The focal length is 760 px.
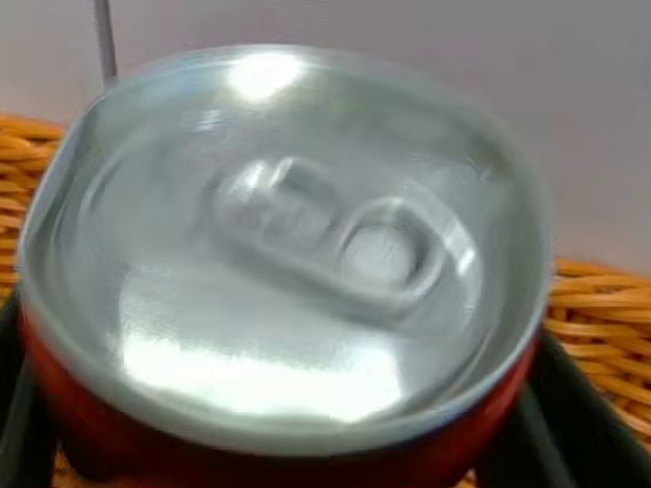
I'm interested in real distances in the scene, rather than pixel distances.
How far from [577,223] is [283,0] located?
82 mm

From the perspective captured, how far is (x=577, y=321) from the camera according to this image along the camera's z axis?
0.187 meters

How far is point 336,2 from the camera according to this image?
0.497ft

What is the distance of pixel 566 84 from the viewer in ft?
0.510

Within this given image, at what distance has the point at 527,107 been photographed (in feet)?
0.528

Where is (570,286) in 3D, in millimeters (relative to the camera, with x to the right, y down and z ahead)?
(54, 10, 185)

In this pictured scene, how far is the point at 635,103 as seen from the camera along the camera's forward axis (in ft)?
0.512

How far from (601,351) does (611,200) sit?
37 millimetres

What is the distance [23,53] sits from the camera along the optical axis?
0.176 m

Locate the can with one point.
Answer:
(278,274)

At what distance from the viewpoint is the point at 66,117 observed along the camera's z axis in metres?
0.190

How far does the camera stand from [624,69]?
151 millimetres

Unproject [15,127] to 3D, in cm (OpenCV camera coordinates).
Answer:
(-8.1, -3.1, 19.1)
